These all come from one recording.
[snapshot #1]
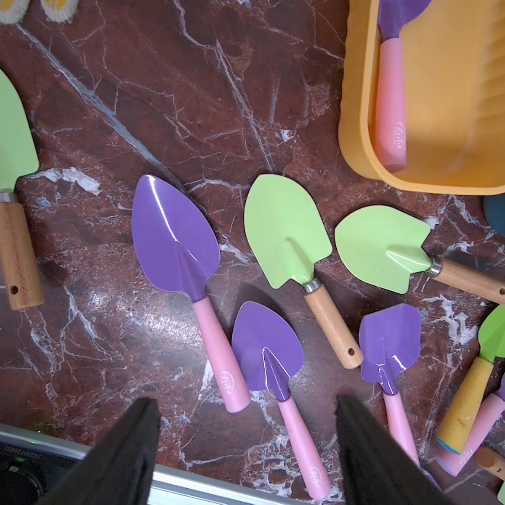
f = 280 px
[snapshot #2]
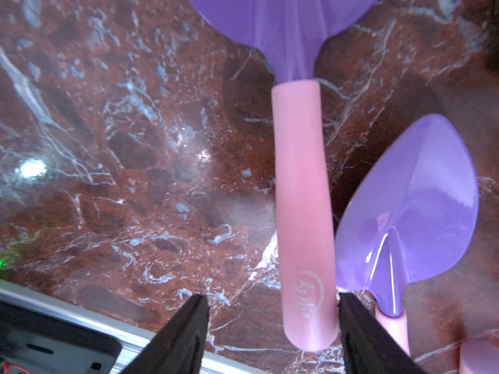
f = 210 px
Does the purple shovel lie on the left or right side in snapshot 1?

left

